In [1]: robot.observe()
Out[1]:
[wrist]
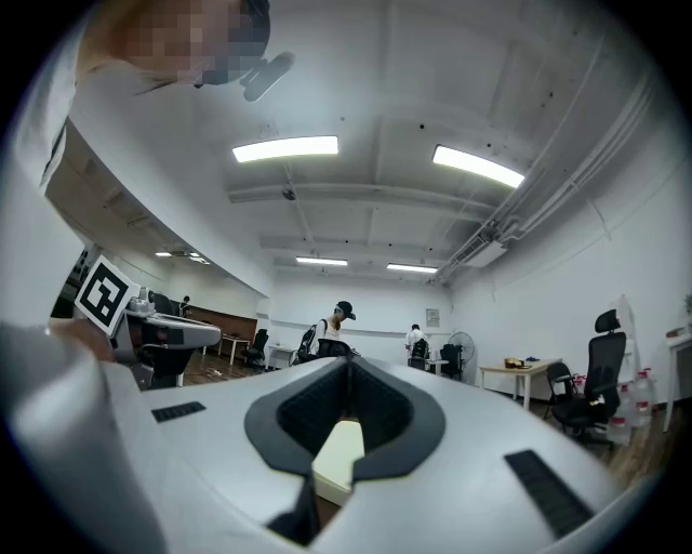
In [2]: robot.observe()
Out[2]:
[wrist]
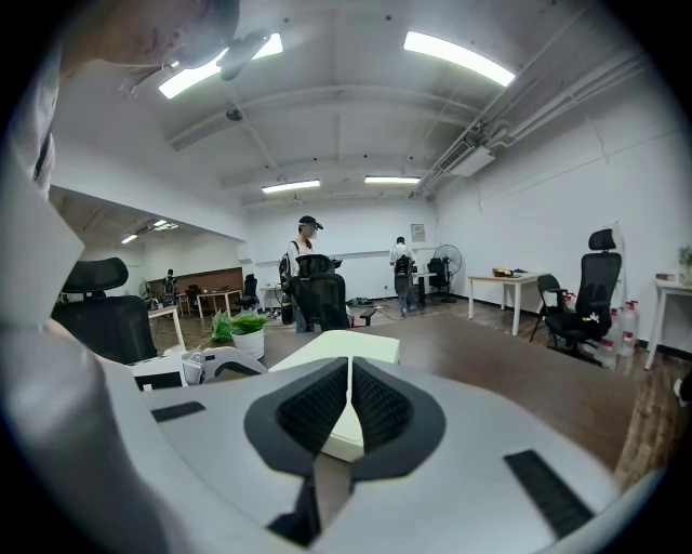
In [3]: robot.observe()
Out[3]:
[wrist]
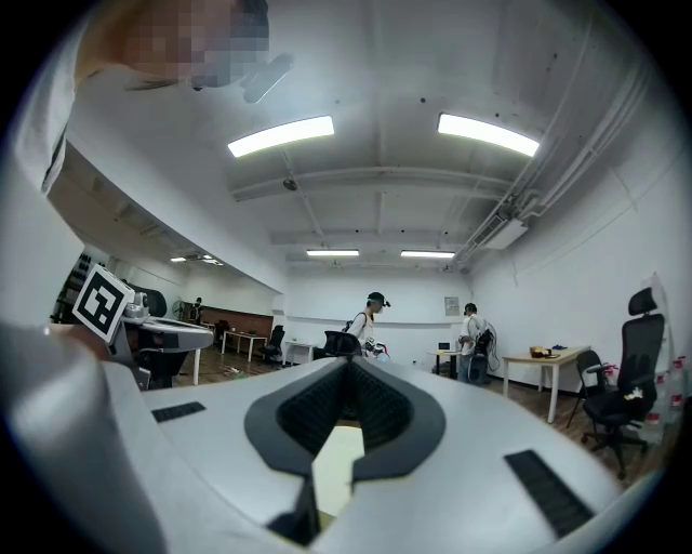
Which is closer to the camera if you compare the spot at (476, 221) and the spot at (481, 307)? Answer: Depth-wise, of the spot at (476, 221) and the spot at (481, 307), the nearer is the spot at (476, 221).
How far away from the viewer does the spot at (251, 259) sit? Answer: The distance between the camera and the spot at (251, 259) comes out to 342 centimetres.
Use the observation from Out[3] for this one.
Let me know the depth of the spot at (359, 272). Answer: The photo places the spot at (359, 272) at a depth of 483 centimetres.
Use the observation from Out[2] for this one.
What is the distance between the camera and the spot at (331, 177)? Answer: The camera is separated from the spot at (331, 177) by 361 centimetres.
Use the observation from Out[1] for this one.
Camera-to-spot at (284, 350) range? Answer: As far as I can tell, the spot at (284, 350) is 420 centimetres from the camera.
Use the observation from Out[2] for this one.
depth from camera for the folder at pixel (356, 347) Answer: The depth of the folder at pixel (356, 347) is 40 centimetres.
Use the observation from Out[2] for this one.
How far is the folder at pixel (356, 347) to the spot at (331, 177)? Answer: Between the folder at pixel (356, 347) and the spot at (331, 177), the distance is 417 centimetres.
